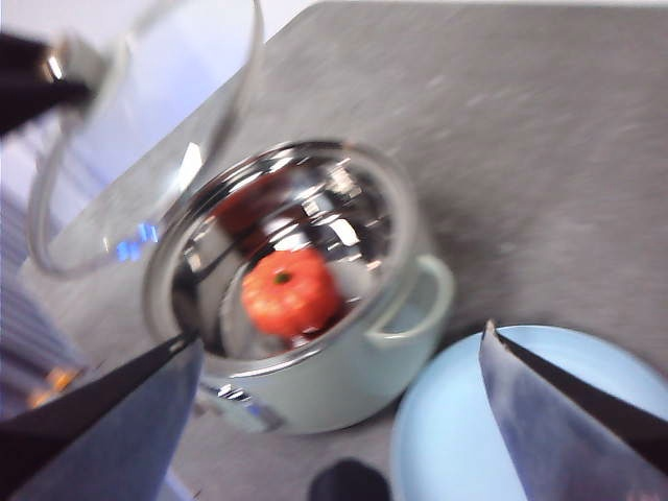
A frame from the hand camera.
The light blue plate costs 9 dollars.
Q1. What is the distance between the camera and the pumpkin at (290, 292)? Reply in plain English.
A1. Roughly 37.4 centimeters.

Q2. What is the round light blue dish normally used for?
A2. Serving or holding food

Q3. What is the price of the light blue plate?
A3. 9 dollars

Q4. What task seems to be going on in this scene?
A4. A lid is being taken off or put on a pot that has an orange-red pumpkin-like item inside.

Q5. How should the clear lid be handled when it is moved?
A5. Grip it firmly by its knob and set it down gently so it doesn't crack or chip.

